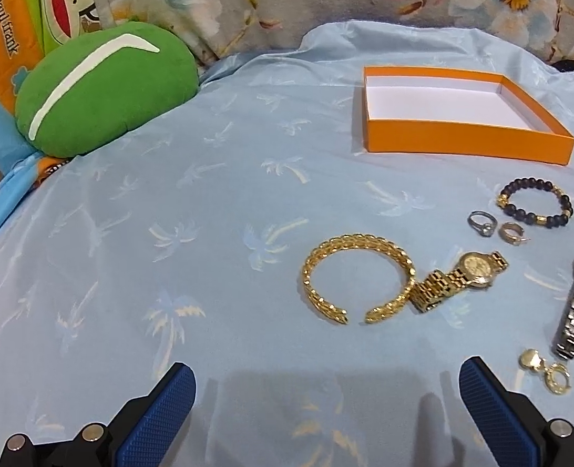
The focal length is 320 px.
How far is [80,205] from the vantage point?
1.010 ft

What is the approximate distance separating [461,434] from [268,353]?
0.094 metres

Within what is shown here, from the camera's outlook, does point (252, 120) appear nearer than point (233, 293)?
No

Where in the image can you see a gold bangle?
(356, 276)

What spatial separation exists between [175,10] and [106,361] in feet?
2.068

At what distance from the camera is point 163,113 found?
499 mm

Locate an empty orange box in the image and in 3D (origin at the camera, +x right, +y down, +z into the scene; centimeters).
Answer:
(461, 108), at (20.4, -15.8, 32.8)

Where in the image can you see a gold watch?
[461,280]

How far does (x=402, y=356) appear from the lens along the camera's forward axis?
13.0 centimetres

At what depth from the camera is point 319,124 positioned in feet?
1.091

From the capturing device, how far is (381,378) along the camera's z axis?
125mm

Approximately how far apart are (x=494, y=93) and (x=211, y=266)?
0.436 m

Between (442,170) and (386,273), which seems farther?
(442,170)

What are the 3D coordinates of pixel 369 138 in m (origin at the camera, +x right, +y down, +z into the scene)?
(0.068, -0.082, 0.262)

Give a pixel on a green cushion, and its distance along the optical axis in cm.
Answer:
(101, 87), 43.9 cm

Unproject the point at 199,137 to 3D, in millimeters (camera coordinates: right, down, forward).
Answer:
(-106, -116, 369)

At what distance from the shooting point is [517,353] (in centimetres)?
11.5

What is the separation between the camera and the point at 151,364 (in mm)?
150

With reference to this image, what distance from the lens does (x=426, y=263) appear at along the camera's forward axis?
0.168m

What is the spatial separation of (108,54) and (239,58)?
25.8 cm

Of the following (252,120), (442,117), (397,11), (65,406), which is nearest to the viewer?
(65,406)
